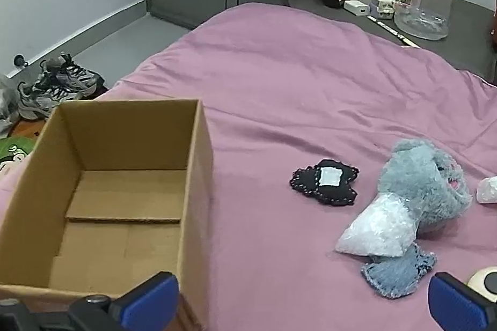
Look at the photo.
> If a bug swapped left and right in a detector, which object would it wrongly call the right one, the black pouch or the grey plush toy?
the black pouch
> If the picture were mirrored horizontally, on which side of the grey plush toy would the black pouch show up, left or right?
right
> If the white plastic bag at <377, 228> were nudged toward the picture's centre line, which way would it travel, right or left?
left
